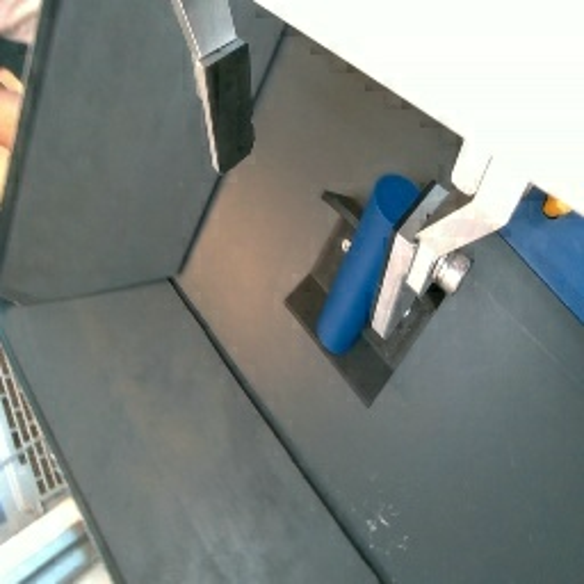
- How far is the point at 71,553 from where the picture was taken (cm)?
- 42.1 centimeters.
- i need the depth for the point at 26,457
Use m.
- 0.771 meters.
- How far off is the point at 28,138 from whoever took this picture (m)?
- 0.410 meters.
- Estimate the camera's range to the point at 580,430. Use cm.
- 29.7 centimeters.
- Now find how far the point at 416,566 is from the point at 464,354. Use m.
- 0.181 meters.
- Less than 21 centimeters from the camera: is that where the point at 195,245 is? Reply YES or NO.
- NO.
